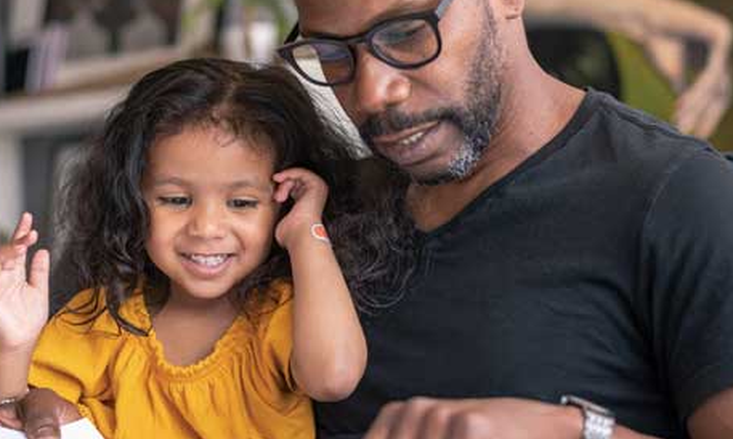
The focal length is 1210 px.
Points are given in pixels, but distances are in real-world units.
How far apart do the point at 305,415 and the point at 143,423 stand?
0.63 ft

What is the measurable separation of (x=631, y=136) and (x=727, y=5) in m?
2.03

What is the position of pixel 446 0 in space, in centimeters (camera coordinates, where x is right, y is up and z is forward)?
(8, 22, 120)

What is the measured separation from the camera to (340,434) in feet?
4.50

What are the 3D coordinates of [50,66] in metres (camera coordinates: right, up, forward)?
(-1.15, 0.56, 4.35)

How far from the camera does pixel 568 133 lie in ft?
4.12

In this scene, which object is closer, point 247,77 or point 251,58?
point 247,77

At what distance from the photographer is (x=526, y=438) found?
849 mm

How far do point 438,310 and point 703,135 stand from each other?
6.72 ft

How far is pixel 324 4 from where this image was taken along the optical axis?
1213 mm

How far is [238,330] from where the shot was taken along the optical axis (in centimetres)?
146

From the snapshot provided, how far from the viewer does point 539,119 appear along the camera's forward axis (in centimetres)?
129

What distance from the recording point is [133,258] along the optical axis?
1537 millimetres

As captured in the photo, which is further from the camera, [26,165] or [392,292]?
[26,165]

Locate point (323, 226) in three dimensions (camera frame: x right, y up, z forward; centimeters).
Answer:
(-5, -1, 141)

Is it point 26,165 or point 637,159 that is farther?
point 26,165

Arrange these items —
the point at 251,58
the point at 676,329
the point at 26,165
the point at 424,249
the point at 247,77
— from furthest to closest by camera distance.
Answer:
the point at 26,165 → the point at 251,58 → the point at 247,77 → the point at 424,249 → the point at 676,329

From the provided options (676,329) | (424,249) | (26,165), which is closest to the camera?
(676,329)

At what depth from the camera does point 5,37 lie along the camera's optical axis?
468 centimetres

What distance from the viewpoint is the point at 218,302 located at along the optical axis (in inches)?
59.1

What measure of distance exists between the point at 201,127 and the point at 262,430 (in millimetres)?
368

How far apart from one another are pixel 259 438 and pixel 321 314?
7.9 inches

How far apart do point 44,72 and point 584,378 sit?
356 cm
